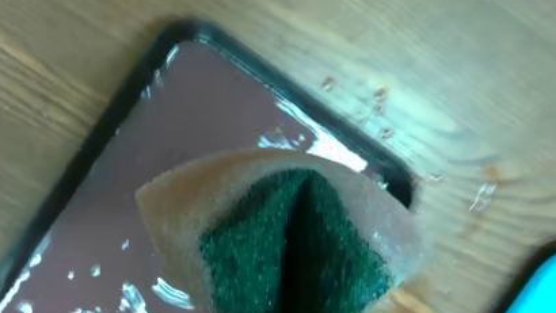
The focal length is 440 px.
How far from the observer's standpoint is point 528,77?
32.2 centimetres

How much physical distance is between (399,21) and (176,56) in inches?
6.01

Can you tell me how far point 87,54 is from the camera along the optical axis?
0.912 feet

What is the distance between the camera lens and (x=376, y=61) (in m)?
0.30

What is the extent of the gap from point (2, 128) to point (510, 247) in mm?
370

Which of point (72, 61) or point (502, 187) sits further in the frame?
point (502, 187)

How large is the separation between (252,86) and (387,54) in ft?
0.32

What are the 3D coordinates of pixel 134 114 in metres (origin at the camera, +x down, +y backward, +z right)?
(-0.027, -0.283, -0.092)

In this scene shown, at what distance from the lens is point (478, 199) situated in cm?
32.9

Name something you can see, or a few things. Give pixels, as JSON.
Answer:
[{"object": "folded sponge", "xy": [288, 235]}]

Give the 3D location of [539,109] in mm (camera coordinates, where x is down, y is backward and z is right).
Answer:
(-35, -326, 194)

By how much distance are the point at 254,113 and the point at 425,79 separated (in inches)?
4.87

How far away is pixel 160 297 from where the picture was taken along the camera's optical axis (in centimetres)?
30.2

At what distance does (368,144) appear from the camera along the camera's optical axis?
30.8 centimetres

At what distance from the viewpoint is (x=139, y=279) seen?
29.8 cm

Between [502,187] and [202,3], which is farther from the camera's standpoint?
[502,187]

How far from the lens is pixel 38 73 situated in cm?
27.6
